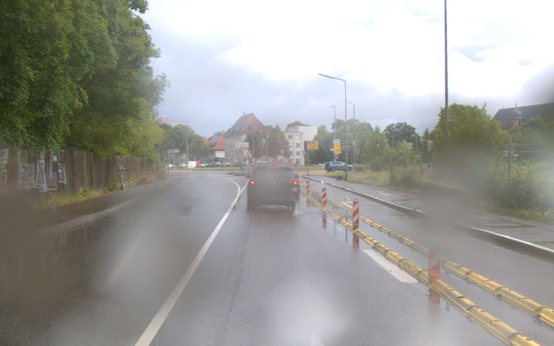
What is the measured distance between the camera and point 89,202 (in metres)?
24.5

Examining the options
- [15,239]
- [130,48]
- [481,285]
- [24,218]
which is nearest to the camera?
[481,285]

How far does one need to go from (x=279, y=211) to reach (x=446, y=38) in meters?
10.4

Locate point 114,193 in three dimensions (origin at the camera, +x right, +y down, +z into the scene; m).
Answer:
(-9.00, 1.07, 31.46)

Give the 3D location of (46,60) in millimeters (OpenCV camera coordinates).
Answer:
(-5102, -2372, 12458)

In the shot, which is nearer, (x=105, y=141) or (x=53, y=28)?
(x=53, y=28)

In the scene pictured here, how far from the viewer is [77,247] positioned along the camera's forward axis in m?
25.0

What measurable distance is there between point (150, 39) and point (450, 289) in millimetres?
18120

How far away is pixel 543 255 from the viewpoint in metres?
10.6

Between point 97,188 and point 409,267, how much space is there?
23.8 metres

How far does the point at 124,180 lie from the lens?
1515 inches

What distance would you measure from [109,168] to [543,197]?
2415cm

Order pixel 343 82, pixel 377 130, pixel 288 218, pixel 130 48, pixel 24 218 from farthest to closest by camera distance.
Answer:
pixel 377 130 > pixel 343 82 > pixel 130 48 > pixel 288 218 > pixel 24 218

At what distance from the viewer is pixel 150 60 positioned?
2183 centimetres

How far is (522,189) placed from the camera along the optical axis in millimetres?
17184

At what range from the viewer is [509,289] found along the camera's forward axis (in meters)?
7.15

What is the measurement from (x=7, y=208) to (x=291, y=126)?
5971 cm

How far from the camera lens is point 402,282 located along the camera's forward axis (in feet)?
25.3

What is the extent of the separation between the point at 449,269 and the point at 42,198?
16.2 m

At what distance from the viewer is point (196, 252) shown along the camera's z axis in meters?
10.5

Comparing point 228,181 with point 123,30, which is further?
point 123,30

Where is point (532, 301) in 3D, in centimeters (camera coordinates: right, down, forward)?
(296, 142, 668)
